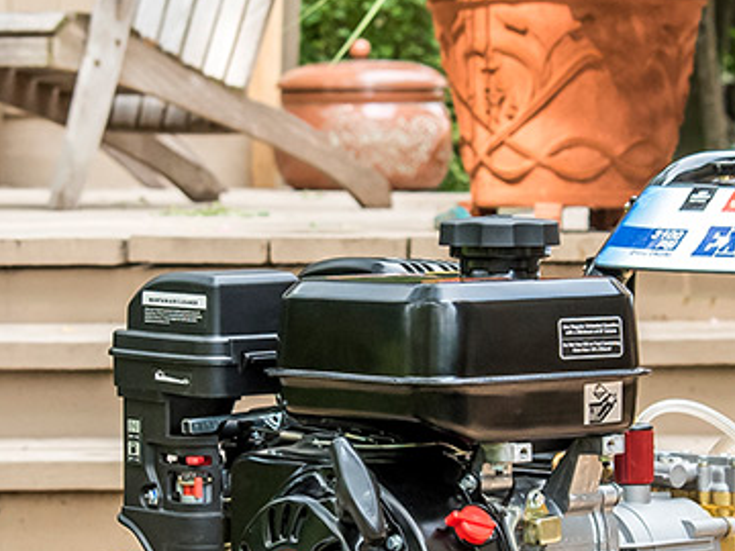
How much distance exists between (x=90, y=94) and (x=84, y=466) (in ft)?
5.92

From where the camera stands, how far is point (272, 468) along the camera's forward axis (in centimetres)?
201

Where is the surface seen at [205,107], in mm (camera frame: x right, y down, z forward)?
(-387, -402, 5491)

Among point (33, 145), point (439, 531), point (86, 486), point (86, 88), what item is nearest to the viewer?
point (439, 531)

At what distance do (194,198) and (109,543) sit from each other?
228cm

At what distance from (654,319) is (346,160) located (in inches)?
58.2

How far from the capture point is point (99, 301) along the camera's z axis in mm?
3984

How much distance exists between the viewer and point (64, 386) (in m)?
3.84

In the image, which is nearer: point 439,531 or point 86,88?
point 439,531

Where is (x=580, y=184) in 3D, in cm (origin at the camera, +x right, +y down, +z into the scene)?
(39, -16, 428)

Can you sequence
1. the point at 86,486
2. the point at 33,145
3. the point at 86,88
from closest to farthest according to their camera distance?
the point at 86,486
the point at 86,88
the point at 33,145

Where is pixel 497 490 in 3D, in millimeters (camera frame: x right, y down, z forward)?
(110, 184, 1974)

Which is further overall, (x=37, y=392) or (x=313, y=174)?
(x=313, y=174)

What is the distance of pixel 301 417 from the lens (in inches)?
79.7

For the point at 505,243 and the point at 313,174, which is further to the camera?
the point at 313,174

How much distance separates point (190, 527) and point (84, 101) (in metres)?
3.31

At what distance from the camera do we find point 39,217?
16.0 ft

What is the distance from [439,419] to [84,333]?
6.84 feet

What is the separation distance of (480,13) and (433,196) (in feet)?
8.47

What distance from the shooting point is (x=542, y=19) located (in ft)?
13.8

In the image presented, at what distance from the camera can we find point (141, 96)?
19.1 feet

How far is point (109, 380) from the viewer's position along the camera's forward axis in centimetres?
385

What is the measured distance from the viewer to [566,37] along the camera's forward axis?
4.22m
